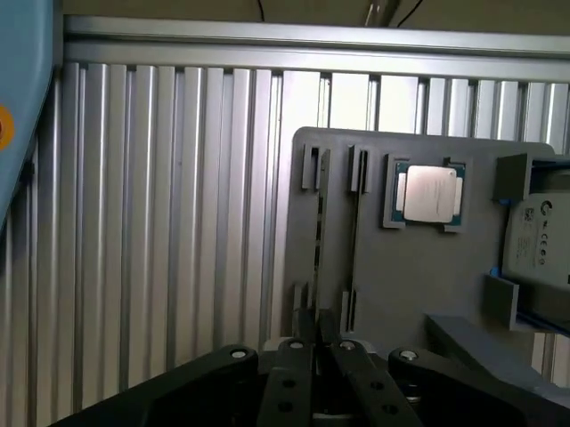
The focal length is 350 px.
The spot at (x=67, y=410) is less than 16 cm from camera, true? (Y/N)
N

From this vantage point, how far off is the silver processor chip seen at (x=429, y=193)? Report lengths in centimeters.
Its depth is about 26.4 cm.

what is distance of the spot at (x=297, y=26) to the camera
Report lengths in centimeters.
I'd estimate 28.2 cm.

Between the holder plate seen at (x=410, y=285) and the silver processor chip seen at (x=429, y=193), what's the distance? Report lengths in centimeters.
Around 7.5 cm.

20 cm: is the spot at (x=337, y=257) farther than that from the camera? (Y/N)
Y

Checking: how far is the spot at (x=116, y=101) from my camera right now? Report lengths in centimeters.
Roughly 28.9 cm.

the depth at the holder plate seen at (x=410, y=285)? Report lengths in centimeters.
It's roughly 28.1 cm from the lens.

